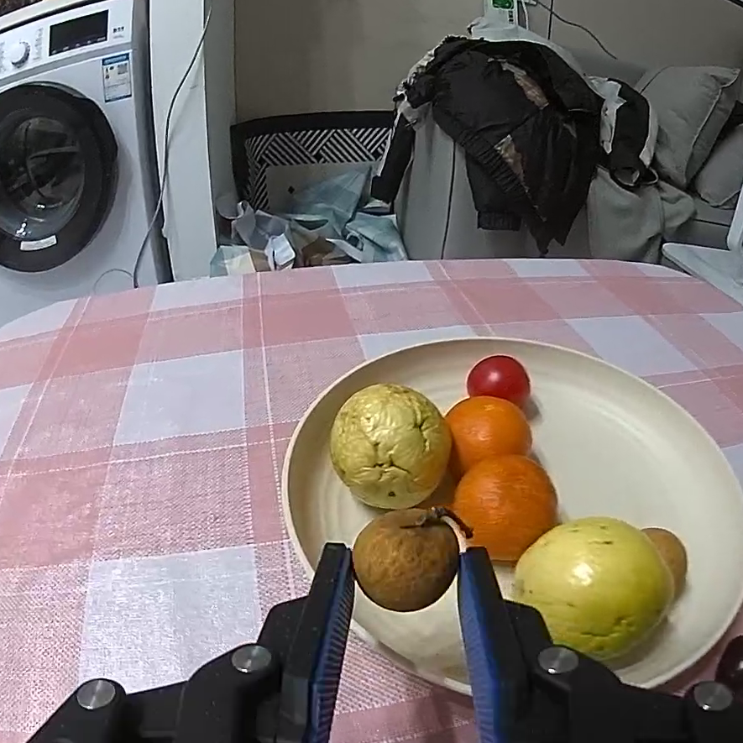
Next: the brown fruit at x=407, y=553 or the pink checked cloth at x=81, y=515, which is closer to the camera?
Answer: brown fruit
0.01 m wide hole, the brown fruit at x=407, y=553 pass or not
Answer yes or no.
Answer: no
